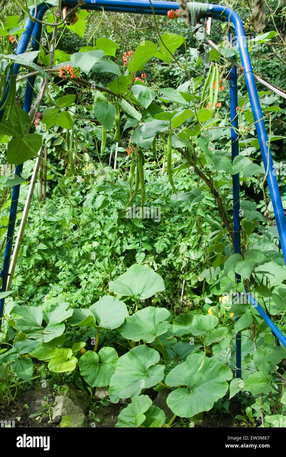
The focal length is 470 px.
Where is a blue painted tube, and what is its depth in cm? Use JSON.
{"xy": [236, 198], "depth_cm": 172.7}
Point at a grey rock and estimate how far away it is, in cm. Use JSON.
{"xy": [65, 407], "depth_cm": 192.0}
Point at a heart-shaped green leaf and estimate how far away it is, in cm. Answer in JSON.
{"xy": [197, 385], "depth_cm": 179.2}
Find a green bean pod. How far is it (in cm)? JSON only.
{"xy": [141, 181], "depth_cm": 163.1}
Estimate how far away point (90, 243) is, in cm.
262.6
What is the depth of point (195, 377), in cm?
180.3
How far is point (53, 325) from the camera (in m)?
2.033
